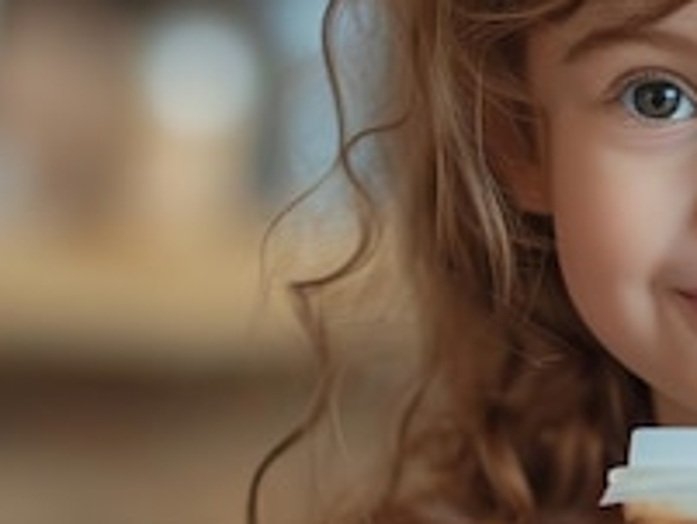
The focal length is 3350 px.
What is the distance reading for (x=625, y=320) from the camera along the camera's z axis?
1.47 meters

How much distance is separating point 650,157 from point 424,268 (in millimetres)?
289

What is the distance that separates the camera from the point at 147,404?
15.7ft

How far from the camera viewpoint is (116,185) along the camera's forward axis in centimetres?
488

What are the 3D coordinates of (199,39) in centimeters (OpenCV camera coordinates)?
(-22, -34, 509)

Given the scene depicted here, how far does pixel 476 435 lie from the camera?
67.2 inches

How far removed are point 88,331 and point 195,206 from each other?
34cm

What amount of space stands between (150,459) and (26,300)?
42cm

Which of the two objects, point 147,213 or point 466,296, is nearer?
point 466,296

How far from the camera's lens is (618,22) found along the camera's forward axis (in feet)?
4.80

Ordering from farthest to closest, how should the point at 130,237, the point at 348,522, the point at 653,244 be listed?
the point at 130,237 → the point at 348,522 → the point at 653,244

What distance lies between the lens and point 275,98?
5019 millimetres

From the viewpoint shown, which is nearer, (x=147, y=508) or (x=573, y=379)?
(x=573, y=379)

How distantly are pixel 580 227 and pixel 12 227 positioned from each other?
10.6 feet

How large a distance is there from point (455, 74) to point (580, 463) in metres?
0.23

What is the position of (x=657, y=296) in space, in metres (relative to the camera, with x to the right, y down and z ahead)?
(0.14, 0.02, 1.46)

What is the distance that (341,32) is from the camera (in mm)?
1801

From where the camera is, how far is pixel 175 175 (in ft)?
15.8

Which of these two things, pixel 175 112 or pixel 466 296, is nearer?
pixel 466 296

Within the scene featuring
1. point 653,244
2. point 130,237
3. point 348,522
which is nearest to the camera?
point 653,244

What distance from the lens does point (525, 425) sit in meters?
1.71

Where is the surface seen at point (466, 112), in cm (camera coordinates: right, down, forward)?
(6, -7, 160)
